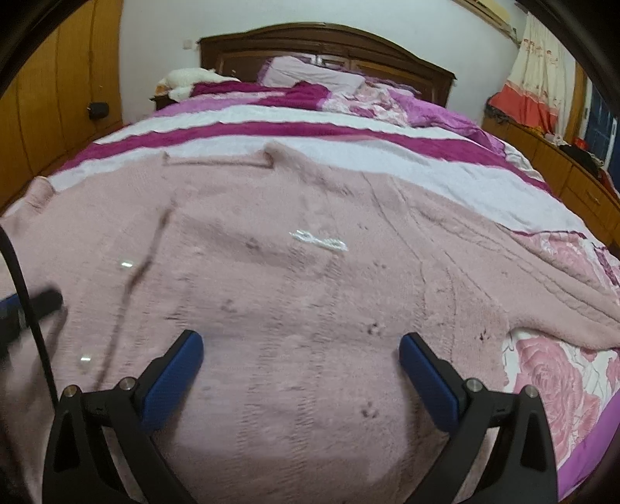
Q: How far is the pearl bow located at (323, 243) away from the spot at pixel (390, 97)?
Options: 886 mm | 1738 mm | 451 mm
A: 886 mm
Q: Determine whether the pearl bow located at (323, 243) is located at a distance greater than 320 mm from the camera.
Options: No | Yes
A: No
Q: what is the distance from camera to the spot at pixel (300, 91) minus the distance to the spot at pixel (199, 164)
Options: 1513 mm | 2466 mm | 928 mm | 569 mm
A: 569 mm
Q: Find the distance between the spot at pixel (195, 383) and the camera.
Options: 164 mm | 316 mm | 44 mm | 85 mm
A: 85 mm
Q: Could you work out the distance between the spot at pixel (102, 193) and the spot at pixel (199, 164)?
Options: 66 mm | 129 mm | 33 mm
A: 129 mm
